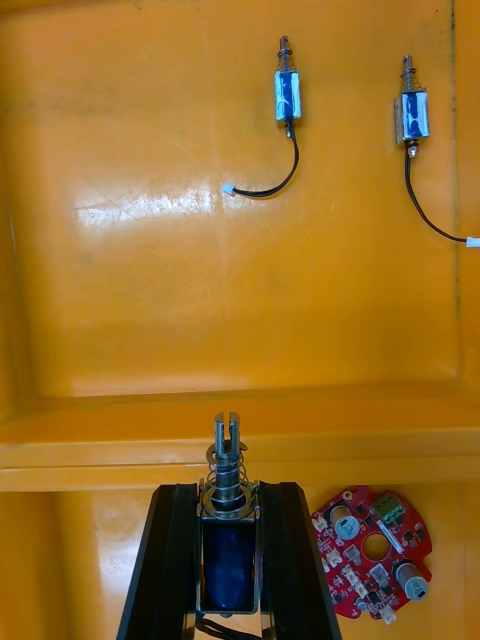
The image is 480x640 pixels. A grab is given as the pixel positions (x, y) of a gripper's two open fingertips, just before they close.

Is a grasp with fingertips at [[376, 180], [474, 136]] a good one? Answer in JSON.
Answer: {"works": false, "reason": "slips"}

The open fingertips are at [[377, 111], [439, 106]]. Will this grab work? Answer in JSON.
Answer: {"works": true}

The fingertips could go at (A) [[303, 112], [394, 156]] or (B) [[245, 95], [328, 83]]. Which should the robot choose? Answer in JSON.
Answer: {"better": "B", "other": "finger_hits_object"}

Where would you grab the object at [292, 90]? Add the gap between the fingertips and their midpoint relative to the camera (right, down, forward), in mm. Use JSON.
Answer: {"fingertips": [[256, 92], [316, 88]], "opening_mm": 37, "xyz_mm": [35, -139, 246]}

